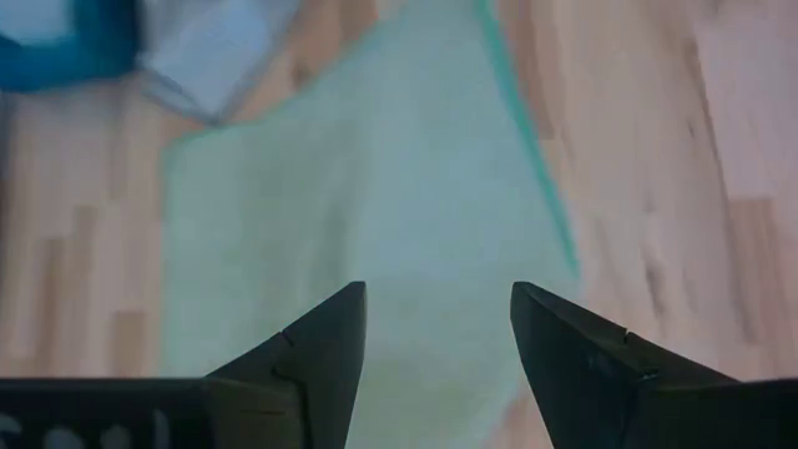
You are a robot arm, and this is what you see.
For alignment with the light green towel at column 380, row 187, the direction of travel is left.
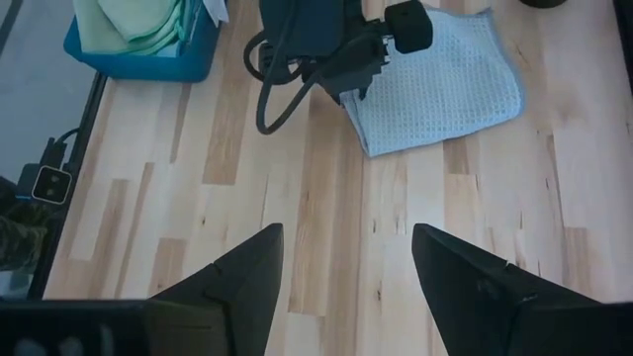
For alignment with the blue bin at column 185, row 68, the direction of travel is left.
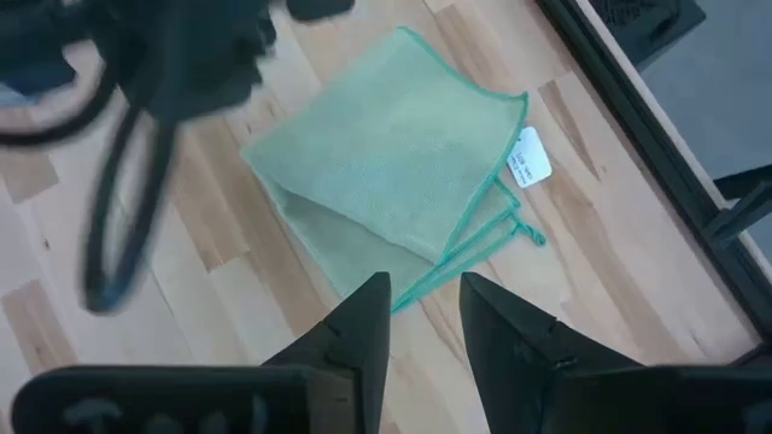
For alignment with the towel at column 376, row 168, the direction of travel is left.
